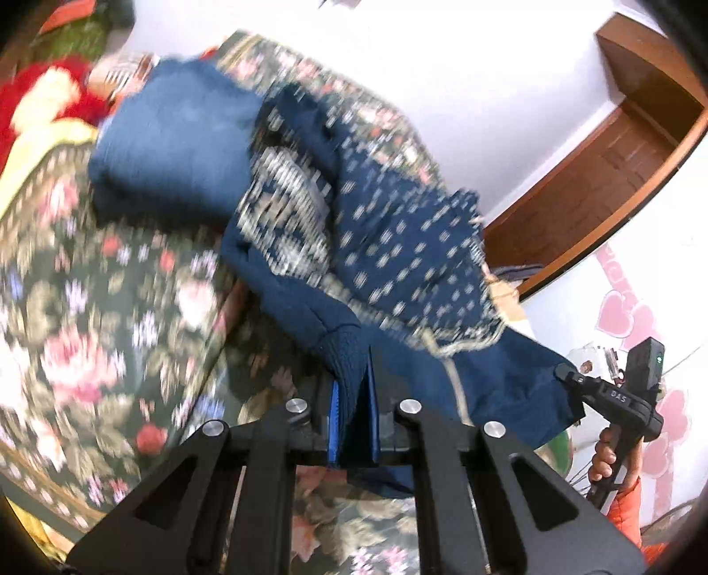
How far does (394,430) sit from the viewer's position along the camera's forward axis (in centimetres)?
6.9

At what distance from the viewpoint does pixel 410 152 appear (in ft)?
1.950

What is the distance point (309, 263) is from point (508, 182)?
227.6cm

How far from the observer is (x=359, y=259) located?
0.278 metres

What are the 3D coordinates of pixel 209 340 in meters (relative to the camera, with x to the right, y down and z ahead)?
(-0.116, 0.044, 0.193)

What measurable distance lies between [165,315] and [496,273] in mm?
1863

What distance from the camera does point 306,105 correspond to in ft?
0.892

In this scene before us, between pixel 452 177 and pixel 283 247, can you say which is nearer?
pixel 283 247

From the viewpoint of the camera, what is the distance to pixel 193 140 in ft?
0.642

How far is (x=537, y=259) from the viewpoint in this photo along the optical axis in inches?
67.93

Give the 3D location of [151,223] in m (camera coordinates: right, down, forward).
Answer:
(-0.203, -0.062, 0.211)

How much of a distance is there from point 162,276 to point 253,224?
97 mm

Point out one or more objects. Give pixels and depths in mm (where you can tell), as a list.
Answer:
- blue cloth (353, 416): 86 mm
- floral woven bedspread (89, 310)

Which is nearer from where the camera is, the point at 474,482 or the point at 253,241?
the point at 474,482

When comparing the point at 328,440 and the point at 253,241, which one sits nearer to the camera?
the point at 328,440

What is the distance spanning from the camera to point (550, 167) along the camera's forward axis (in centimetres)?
166.2

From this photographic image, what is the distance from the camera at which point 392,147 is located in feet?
1.842

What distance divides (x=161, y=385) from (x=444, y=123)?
5.986 ft
